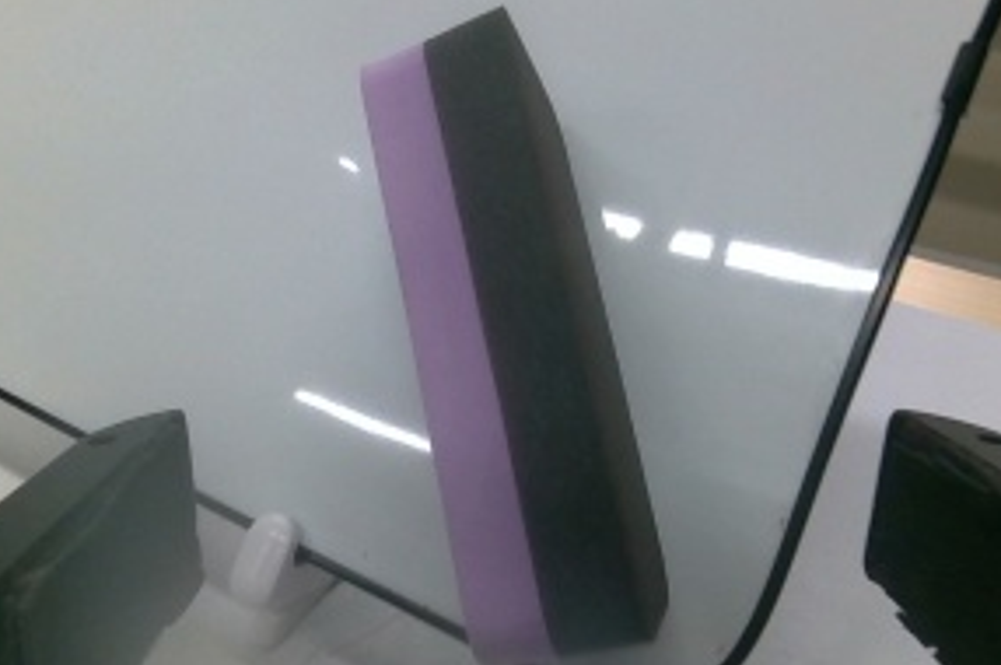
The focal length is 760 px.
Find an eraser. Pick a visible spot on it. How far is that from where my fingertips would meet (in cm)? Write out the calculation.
Where the fingertips would meet: at (523, 449), depth ~ 11.2 cm
Eraser: at (530, 341), depth ~ 12.0 cm
Ahead = object depth - fingertip depth = 12.0 - 11.2 = 0.8 cm
Right of the fingertips ~ 0.2 cm
Down from the fingertips ~ -1.7 cm
Straight-line distance = sqrt(ahead**2 + right**2 + down**2) = sqrt(0.8**2 + 0.2**2 + (-1.7)**2) = 1.9 cm
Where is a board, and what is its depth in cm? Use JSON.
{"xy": [75, 183], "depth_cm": 21.7}
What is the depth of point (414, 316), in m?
0.127
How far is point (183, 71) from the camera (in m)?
0.208
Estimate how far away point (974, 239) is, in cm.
134.2
